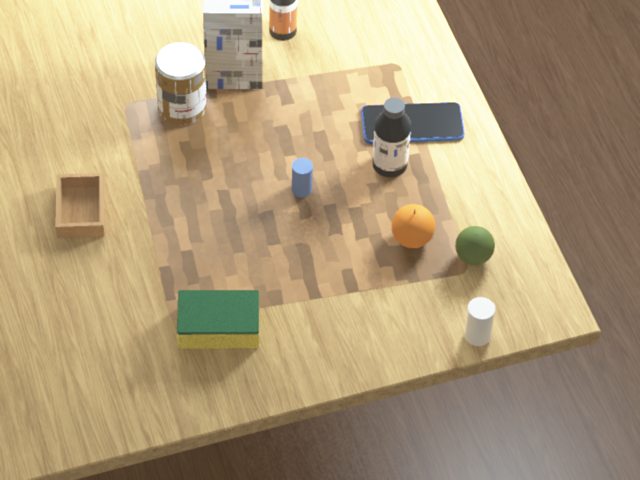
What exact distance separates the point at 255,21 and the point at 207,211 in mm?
290

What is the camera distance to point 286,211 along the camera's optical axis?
298.9cm

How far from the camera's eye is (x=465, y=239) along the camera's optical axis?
2900 millimetres

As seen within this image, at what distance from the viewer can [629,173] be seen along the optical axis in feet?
12.595

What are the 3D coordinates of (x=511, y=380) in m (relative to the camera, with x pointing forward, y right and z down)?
(3.546, 0.332, 0.243)

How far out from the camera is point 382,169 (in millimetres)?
3023

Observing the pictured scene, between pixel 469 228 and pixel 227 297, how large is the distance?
1.184ft

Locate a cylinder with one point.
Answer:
(302, 177)

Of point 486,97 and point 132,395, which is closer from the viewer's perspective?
point 132,395

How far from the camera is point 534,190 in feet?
12.495

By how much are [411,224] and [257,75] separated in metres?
0.377

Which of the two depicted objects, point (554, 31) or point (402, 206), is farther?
point (554, 31)

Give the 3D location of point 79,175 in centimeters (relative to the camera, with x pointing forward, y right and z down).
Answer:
(298.8, -35.1, -9.4)

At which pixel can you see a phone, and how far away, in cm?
(422, 120), 309.3 cm

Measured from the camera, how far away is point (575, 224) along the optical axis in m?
3.761

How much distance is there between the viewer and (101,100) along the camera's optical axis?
3114mm

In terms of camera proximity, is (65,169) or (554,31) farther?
(554,31)

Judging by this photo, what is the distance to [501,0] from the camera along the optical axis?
4.109 metres

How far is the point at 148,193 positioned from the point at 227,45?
255mm
